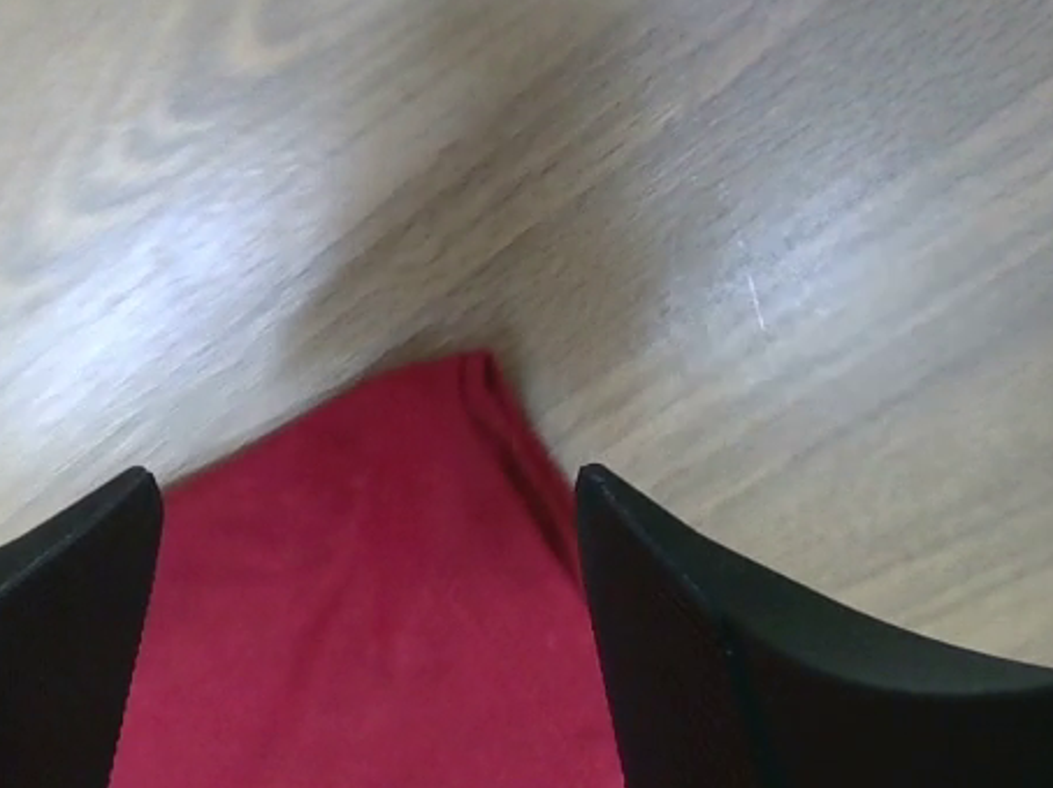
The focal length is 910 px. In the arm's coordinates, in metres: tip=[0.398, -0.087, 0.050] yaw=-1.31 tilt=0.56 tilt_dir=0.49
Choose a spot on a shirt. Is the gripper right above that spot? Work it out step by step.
Shirt: pixel (349, 687)
Spot straight below the gripper: (391, 413)
Gap right in the image ~ -0.011 m
Gap up in the image ~ -0.067 m
Image right, in the arm's axes = (cos(yaw), sin(yaw)) = (cos(-1.31), sin(-1.31)) = (0.258, -0.966)
Image up, in the arm's axes = (-sin(yaw), cos(yaw)) = (0.966, 0.258)
Move = gap right * image right + gap up * image up = -0.011 * (0.258, -0.966) + (-0.067) * (0.966, 0.258) = (-0.068, -0.007) m
Goal = tip + move = (0.398, -0.087) + (-0.068, -0.007) = (0.330, -0.094) m
Distance to move = sqrt((-0.068)**2 + (-0.007)**2) = 0.068 m
Lined up (within 0.02 m)? 0.068 >= 0.02, so no
